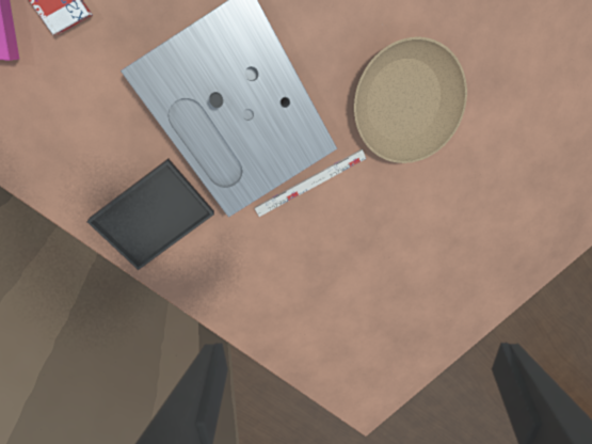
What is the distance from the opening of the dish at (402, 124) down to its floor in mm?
Roughly 21 millimeters
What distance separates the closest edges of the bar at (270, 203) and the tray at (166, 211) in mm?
Roughly 46 millimeters
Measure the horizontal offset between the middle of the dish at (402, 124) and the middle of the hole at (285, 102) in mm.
Roughly 142 millimeters
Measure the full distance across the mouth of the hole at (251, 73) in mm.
Roughly 13 millimeters
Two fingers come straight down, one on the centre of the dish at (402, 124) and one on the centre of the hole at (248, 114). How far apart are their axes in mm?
Roughly 179 millimeters
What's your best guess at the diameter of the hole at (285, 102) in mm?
Roughly 10 millimeters
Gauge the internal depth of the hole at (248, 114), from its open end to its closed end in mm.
Roughly 6 millimeters
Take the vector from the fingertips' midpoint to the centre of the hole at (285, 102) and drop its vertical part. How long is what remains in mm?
Roughly 44 millimeters
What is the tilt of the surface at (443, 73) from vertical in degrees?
Roughly 49°
